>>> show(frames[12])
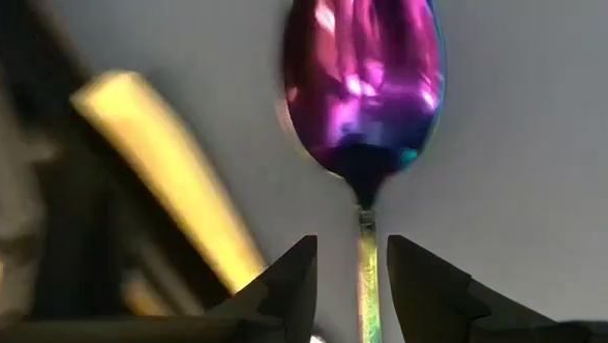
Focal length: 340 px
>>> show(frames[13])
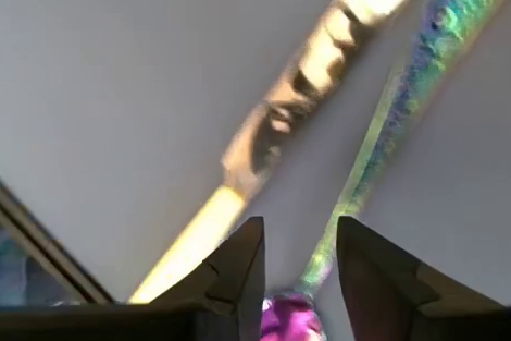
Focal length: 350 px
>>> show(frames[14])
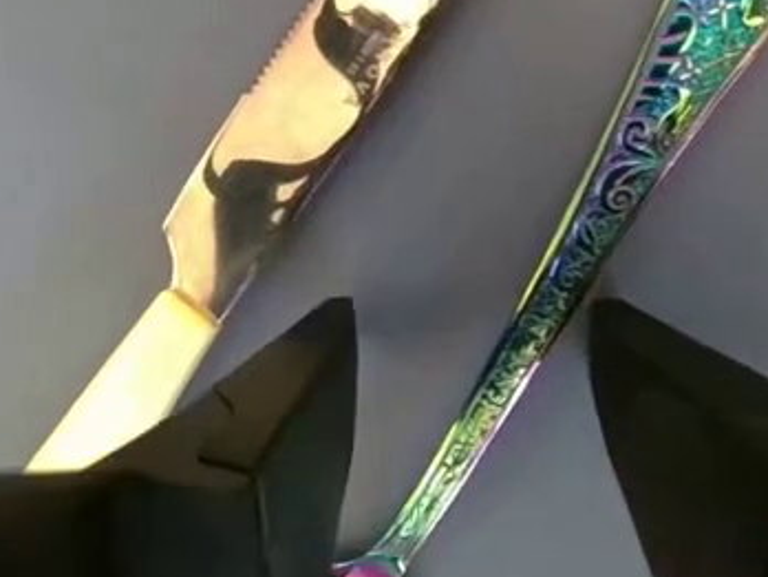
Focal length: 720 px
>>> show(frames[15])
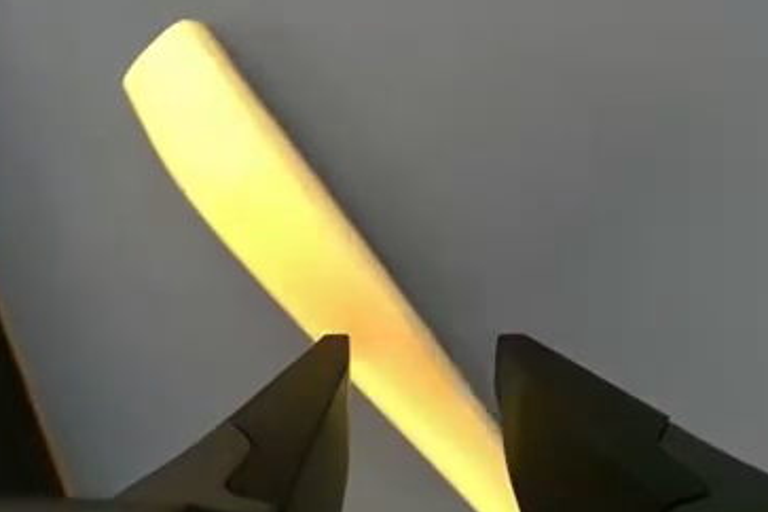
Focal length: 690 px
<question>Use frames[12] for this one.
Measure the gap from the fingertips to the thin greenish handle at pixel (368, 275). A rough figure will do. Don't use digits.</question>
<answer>Thirty-three millimetres.</answer>
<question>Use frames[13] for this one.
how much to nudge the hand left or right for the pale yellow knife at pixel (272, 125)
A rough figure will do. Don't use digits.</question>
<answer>Ten millimetres left.</answer>
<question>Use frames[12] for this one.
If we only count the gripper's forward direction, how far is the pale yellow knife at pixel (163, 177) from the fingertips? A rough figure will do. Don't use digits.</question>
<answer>Twenty millimetres.</answer>
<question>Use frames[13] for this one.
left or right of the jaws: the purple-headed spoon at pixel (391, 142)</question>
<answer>Right.</answer>
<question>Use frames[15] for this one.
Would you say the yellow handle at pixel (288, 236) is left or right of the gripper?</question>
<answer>Left.</answer>
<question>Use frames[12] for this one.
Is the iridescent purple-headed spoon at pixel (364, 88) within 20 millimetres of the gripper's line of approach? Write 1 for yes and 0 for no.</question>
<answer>0</answer>
